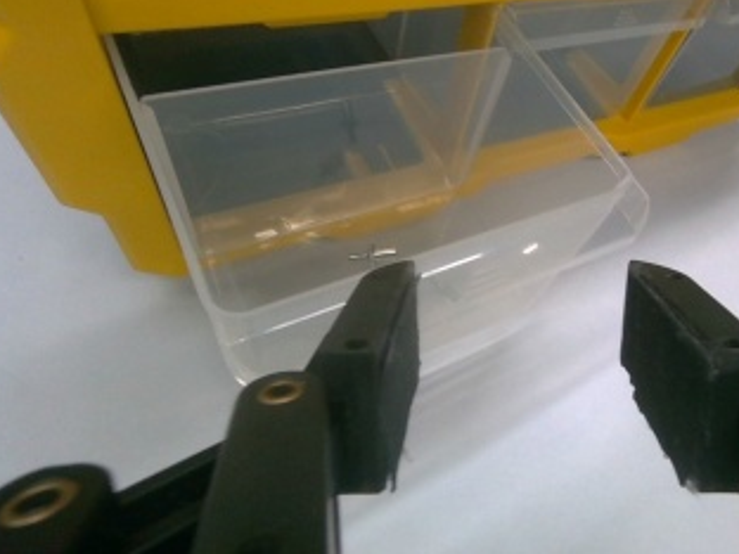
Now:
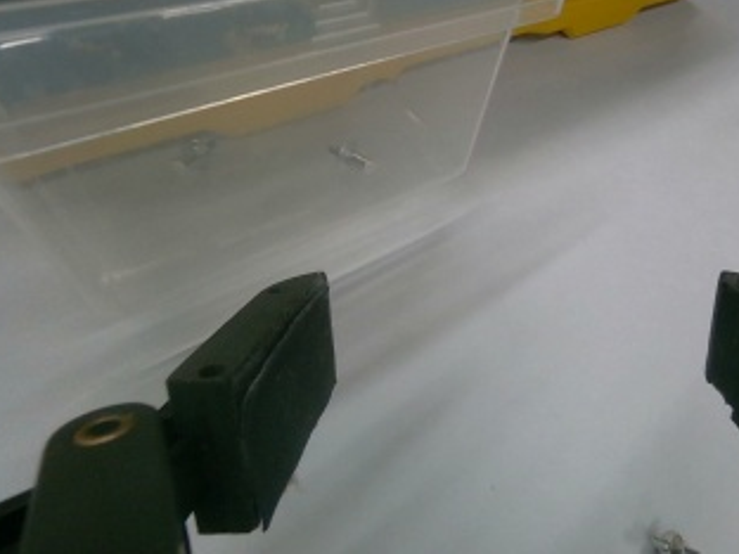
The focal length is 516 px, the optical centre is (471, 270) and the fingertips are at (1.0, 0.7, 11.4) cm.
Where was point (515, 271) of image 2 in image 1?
[560, 385]
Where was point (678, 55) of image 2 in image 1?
[724, 177]
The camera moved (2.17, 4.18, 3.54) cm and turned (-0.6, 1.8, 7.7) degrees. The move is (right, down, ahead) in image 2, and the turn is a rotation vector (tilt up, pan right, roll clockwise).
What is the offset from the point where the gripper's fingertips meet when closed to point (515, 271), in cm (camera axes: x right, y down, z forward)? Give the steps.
In image 1: (560, 385)
Lens distortion: small
Corrected for the turn = (560, 385) rotated by (0.6, -1.8, -7.7) degrees = (557, 367)
Disparity in y = 367 - 271 = 96 px
Pixels from centre = 367 - 270 = 97 px
Depth = (focal length * move down - pixels from centre * move ahead) / disparity = (516 * 4.18 - 97 * 3.54) / 96 = (2156.88 - 343.38) / 96 = 1813.5 / 96 = 18.9 cm
Right of the camera = (x - centre x) * depth / focal length = (515 - 471) * 18.9 / 516 = 1.6 cm
Down from the camera = (y - centre y) * depth / focal length = (271 - 270) * 18.9 / 516 = 0.0 cm
Offset = (right, down, depth) - fingertips = (1.6, 0.0, 18.9) - (1.0, 0.7, 11.4) = (0.6, -0.7, 7.5) cm
Would the fingertips close on that exact spot? no
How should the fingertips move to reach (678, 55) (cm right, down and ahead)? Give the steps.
In image 1: (724, 177)
Lens distortion: small
Corrected for the turn = (724, 177) rotated by (0.6, -1.8, -7.7) degrees = (690, 141)
Disparity in y = 141 - 55 = 86 px
Pixels from centre = 141 - 270 = -129 px
Depth = (focal length * move down - pixels from centre * move ahead) / disparity = (516 * 4.18 - (-129) * 3.54) / 86 = (2156.88 - (-456.66)) / 86 = 2613.54 / 86 = 30.4 cm
Right of the camera ≈ 12.4 cm
Down from the camera ≈ -12.8 cm
Offset = (right, down, depth) - fingertips = (12.4, -12.8, 30.4) - (1.0, 0.7, 11.4) = (11.4, -13.5, 19.0) cm
Would the fingertips close on that exact spot? no
